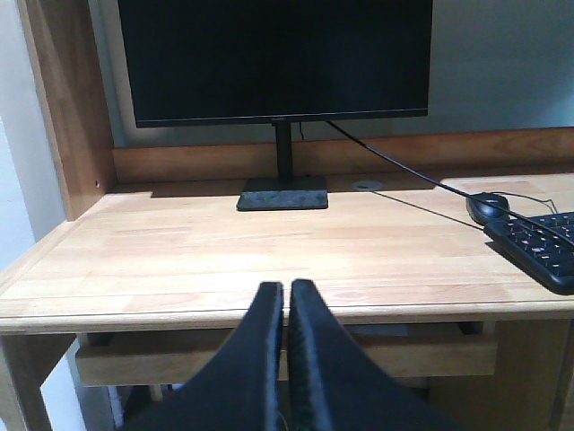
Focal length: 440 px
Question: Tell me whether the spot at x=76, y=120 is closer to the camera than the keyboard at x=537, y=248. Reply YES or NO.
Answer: NO

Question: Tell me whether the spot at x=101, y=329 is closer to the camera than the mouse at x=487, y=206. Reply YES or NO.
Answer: YES

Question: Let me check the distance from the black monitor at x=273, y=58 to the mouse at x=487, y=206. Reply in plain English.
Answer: The 3D distance between the black monitor at x=273, y=58 and the mouse at x=487, y=206 comes to 435 millimetres.

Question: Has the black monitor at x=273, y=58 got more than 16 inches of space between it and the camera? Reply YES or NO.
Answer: YES

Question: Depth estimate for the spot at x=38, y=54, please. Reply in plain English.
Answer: The spot at x=38, y=54 is at a depth of 709 millimetres.

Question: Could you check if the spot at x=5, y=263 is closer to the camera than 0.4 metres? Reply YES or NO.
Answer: NO

